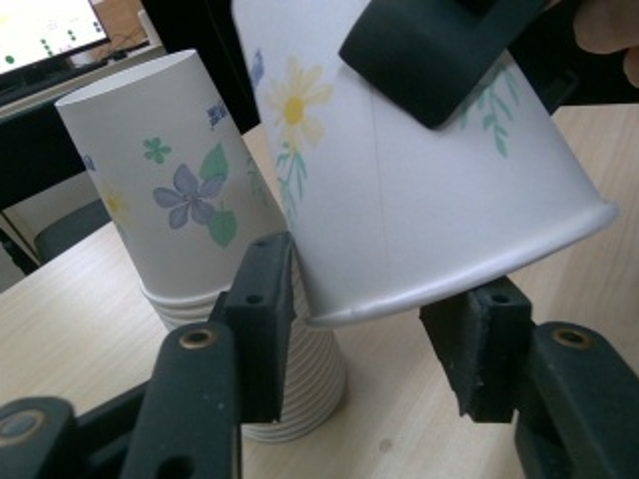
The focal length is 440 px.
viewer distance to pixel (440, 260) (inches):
3
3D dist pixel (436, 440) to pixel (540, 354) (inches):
6
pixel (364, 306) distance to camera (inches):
3
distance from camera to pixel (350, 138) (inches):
3
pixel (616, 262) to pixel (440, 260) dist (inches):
9
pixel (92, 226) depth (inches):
45
